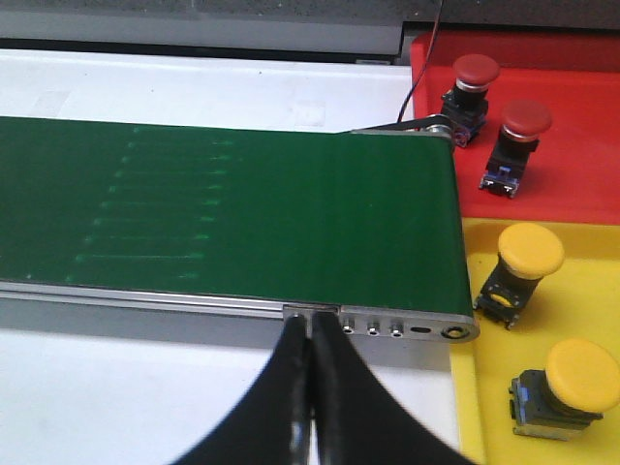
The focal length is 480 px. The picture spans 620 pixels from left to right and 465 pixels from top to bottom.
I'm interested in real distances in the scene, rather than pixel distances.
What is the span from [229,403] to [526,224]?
0.223 meters

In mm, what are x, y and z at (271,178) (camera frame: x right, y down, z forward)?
(-25, -31, 343)

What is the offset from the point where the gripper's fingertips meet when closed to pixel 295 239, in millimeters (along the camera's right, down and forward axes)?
(-10, -20, 193)

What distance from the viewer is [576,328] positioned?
33.6 centimetres

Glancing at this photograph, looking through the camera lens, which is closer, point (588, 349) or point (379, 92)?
point (588, 349)

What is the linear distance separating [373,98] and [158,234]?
28.8 cm

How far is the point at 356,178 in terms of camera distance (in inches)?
13.37

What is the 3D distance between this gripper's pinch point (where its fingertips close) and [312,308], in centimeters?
16.7

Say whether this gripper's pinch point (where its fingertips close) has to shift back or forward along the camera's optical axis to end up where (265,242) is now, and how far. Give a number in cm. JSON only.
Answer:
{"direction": "forward", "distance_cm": 19.2}

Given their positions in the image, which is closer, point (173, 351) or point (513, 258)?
point (513, 258)

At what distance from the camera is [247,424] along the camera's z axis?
71mm

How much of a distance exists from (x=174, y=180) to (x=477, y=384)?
0.242 meters

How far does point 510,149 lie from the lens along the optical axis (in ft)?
1.240

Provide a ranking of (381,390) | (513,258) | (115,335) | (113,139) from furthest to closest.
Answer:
(113,139) > (115,335) > (513,258) > (381,390)

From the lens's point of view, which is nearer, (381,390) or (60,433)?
(381,390)

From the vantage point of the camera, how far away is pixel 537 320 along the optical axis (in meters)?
0.342

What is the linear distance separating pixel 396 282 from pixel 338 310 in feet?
0.129

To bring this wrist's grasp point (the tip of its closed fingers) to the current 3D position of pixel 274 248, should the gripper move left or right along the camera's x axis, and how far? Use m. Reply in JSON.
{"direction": "left", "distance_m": 0.024}

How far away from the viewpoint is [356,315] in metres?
0.276

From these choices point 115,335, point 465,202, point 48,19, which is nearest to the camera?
point 115,335

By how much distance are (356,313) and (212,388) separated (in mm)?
120

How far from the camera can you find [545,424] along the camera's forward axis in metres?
0.275

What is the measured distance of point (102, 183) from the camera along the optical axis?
34.5cm

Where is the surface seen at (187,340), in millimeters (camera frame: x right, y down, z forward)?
(-86, 86, 346)

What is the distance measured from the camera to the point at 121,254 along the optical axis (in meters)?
0.307

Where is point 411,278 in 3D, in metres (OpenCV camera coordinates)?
(0.063, 0.035, 0.289)

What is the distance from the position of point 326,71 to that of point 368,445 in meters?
0.511
